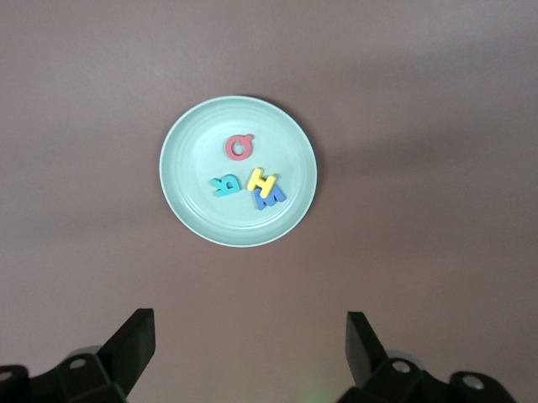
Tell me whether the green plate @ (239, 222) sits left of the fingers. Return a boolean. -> True
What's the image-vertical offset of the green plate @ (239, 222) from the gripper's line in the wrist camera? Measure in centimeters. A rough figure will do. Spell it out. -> Up: one centimetre
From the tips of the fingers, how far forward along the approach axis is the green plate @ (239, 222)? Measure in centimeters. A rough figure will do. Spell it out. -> Thirty centimetres
